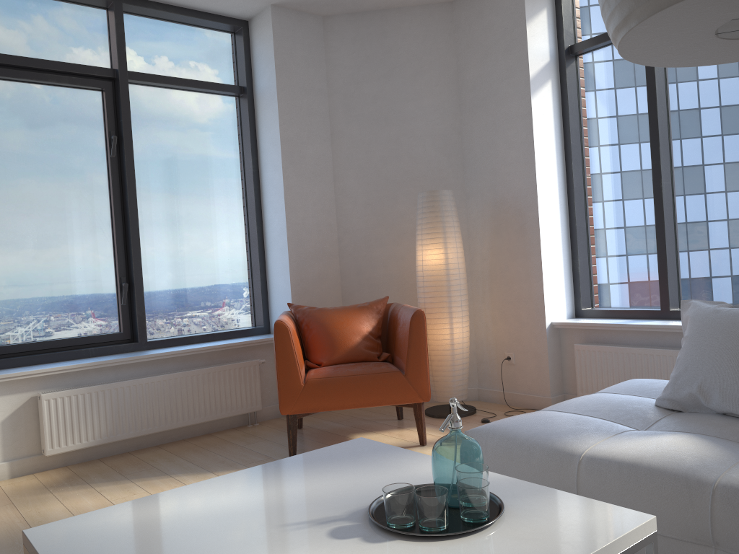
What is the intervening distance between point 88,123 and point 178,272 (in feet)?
3.80

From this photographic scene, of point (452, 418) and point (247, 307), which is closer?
point (452, 418)

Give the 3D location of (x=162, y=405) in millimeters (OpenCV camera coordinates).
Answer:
(-1317, 821, 4078)

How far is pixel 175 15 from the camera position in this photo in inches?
179

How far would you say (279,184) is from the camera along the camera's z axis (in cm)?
468

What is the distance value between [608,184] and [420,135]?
4.58 ft

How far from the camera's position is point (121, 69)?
14.0 ft

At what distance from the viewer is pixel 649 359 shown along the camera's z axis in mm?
3796

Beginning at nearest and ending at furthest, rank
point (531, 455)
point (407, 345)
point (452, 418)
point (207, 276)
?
point (452, 418), point (531, 455), point (407, 345), point (207, 276)

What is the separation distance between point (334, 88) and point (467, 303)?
6.37 feet

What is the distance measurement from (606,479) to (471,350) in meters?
2.86

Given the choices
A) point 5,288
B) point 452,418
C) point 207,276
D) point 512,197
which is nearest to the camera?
point 452,418

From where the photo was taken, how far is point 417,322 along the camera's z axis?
367cm

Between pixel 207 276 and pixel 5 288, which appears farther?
pixel 207 276

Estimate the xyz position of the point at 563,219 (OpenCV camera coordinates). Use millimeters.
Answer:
(1352, -400, 4467)

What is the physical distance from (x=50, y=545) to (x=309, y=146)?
12.0ft

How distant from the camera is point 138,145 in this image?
4462 millimetres

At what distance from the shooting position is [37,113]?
4071 millimetres

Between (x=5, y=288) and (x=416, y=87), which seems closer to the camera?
(x=5, y=288)

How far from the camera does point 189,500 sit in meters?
1.76

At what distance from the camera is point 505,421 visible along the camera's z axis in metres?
2.42

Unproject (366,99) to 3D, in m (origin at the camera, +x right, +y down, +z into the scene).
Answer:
(-0.02, -1.35, 4.88)

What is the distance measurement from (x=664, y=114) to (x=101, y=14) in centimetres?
376
